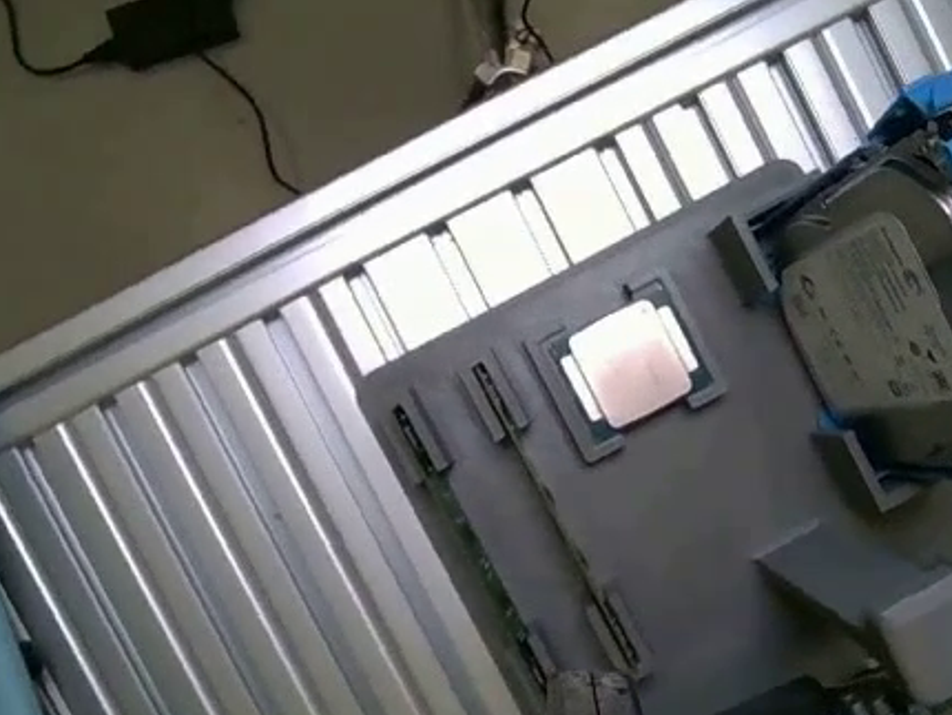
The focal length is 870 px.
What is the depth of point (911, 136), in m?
0.221
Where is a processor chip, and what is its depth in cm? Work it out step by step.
Position in the image: (632, 361)
Endpoints: (577, 390), (682, 338)
Span in the image = √((682 - 577)² + (390 - 338)²) = 117 px
True span ≈ 4.7 cm
Distance = focal length · true span / span in the image = 870 · 4.7 / 117 = 34.9 cm
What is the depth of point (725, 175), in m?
0.369
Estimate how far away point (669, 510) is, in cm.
36.5
